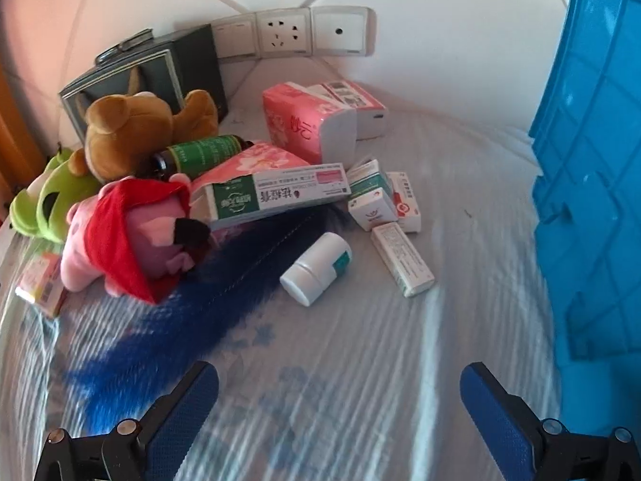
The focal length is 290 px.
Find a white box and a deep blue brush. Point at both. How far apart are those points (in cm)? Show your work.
White box: at (412, 274), depth ≈ 23.6 cm
Deep blue brush: at (122, 379), depth ≈ 17.8 cm
Offset in the image plane ≈ 24.9 cm
Depth offset = 23.6 - 17.8 = 5.8 cm
Distance = sqrt(offset in the image plane^2 + depth offset^2) = sqrt(24.9^2 + 5.8^2) = 25.6 cm
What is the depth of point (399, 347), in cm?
22.0
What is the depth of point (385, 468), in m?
0.17
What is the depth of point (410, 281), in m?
0.23
